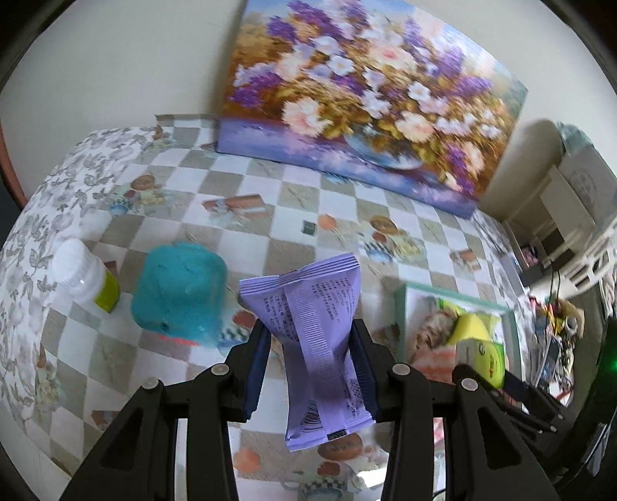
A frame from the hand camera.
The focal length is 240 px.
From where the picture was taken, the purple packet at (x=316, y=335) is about 10.2cm away.
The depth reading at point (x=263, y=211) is 35.1cm.
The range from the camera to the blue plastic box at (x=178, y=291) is 17.3cm.
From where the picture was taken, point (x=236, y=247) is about 31.0cm away.
